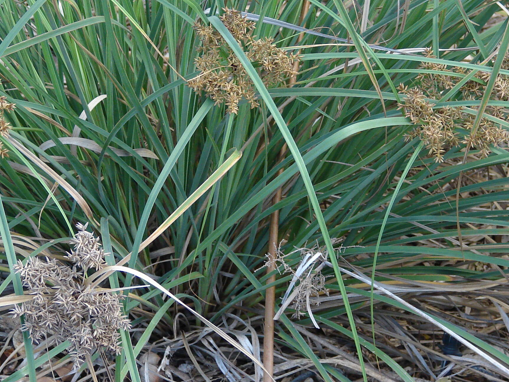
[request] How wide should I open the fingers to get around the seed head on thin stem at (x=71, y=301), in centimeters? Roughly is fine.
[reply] 7 centimeters
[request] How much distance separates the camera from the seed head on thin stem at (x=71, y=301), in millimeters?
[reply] 595 millimeters
